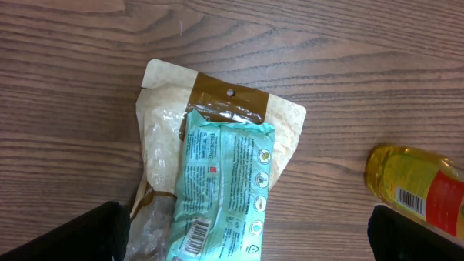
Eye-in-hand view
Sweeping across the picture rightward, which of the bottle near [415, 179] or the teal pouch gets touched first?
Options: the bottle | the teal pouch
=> the teal pouch
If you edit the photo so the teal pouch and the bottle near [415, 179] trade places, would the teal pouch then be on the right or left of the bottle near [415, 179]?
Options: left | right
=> right
